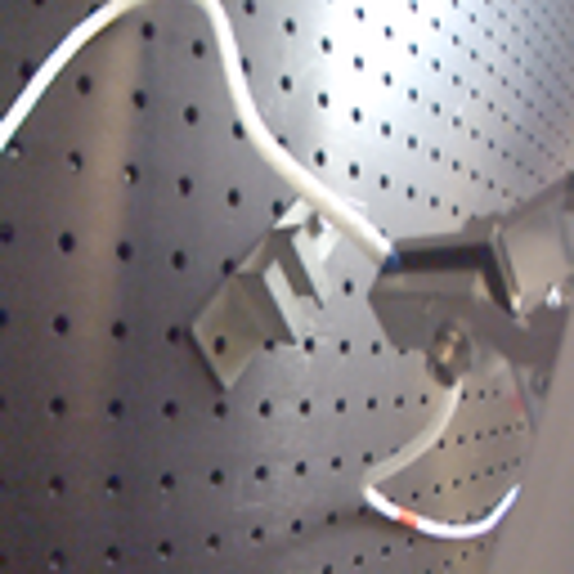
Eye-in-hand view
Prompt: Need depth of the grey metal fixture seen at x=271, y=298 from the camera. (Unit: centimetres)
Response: I'd say 19.8 cm.

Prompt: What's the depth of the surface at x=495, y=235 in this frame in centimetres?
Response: Its depth is about 10.8 cm.

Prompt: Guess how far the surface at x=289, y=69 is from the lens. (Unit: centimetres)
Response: About 23.3 cm from the camera.

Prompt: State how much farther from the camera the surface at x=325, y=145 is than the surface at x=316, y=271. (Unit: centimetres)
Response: 3.7 cm, approximately.

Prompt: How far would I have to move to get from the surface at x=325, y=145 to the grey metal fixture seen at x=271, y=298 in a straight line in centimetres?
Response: 8.3 cm

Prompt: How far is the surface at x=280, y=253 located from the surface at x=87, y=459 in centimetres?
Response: Around 11.0 cm.

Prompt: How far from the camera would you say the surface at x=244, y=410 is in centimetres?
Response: Maybe 22.1 cm.

